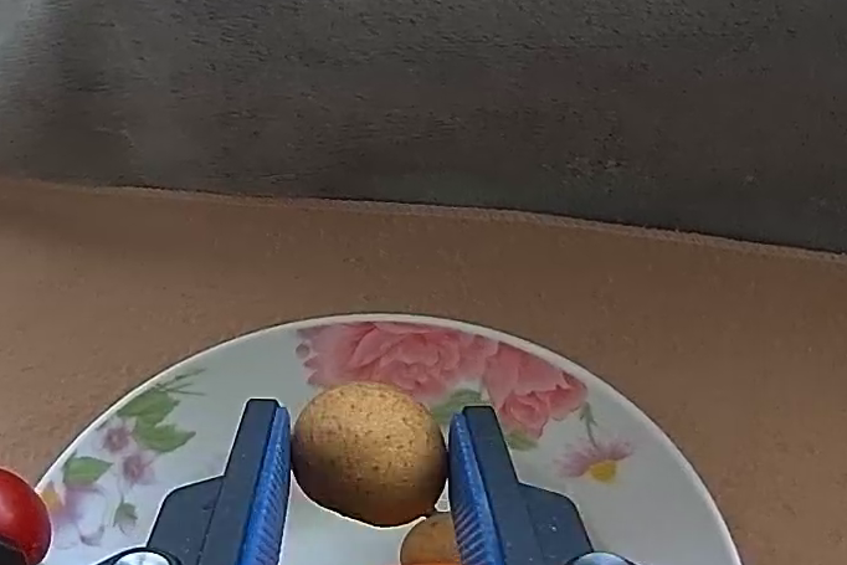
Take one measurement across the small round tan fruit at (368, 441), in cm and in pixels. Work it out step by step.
Physical span ≈ 2.3 cm
Edge pixels: (368, 381), (368, 524)
Apparent span = 524 - 381 = 143 px
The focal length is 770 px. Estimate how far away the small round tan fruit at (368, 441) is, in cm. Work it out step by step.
Depth = focal length · physical span / apparent span = 770 · 2.3 / 143 = 12.4 cm
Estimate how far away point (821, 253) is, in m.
0.207
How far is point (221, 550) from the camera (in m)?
0.083
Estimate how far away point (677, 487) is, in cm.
15.5
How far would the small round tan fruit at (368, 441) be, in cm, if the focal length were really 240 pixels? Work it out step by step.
Depth = focal length · physical span / apparent span = 240 · 2.3 / 143 = 3.9 cm
